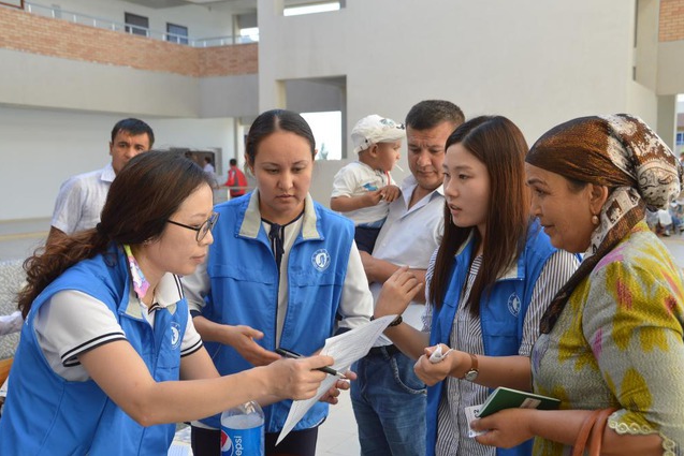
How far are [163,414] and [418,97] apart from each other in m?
10.6

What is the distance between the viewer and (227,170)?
20.5 meters

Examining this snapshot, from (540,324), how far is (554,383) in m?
0.13

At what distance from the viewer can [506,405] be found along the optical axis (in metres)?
1.30

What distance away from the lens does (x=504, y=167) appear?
1.61 metres

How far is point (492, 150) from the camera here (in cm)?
162

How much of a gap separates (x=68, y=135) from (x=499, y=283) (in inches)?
663

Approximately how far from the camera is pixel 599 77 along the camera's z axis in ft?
32.4

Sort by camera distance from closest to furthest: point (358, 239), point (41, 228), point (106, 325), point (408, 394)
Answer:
point (106, 325) < point (408, 394) < point (358, 239) < point (41, 228)

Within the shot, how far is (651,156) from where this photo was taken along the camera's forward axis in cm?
118

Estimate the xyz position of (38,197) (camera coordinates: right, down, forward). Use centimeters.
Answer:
(-802, -79, 1590)

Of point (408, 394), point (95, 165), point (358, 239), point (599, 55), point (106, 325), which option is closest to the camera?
point (106, 325)

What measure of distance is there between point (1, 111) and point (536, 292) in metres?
16.1

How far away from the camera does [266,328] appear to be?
184 centimetres

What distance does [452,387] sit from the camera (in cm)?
168

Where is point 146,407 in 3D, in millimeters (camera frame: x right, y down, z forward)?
(-407, 374, 1255)

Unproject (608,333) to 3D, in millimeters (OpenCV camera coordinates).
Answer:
(493, 195, 1116)

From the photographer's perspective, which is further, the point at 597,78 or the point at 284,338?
the point at 597,78

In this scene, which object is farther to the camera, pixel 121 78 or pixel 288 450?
pixel 121 78

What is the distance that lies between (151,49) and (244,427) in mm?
16543

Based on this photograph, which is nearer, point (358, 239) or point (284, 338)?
point (284, 338)

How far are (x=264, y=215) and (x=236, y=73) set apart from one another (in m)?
16.0

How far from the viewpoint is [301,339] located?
6.11 ft
